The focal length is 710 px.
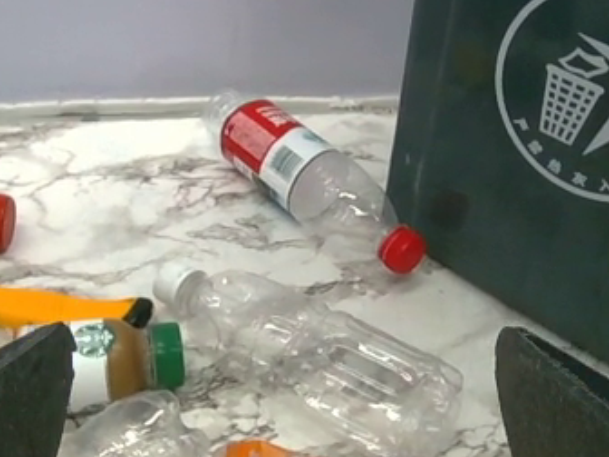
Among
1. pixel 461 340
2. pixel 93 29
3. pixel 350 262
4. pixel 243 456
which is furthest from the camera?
pixel 93 29

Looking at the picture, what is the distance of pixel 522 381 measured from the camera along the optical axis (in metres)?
0.13

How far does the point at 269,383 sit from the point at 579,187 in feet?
0.75

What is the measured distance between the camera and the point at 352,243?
0.54 metres

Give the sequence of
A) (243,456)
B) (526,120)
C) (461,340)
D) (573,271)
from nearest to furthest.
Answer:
(243,456)
(526,120)
(573,271)
(461,340)

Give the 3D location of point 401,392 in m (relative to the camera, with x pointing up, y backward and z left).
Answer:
(-0.107, -0.458, -0.063)

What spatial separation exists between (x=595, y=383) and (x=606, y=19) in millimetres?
315

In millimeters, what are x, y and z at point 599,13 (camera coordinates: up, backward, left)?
(112, -371, -154)

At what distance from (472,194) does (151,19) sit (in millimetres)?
351

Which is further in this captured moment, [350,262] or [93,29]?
[93,29]

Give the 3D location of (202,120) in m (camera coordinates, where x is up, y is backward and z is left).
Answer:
(0.102, -0.680, 0.097)

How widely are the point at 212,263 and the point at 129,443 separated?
0.19 meters

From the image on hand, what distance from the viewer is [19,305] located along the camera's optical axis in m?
0.46

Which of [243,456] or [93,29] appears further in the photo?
[93,29]

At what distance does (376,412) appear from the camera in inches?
17.58

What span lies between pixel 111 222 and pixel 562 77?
344 mm

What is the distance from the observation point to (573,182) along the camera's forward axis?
0.43m

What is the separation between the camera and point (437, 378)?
0.46 metres

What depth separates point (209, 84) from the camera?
0.72 m

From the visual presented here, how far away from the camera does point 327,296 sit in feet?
1.71

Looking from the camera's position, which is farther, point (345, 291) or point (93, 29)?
point (93, 29)

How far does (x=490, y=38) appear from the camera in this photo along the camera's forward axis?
42.4cm

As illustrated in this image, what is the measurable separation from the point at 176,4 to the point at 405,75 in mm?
269
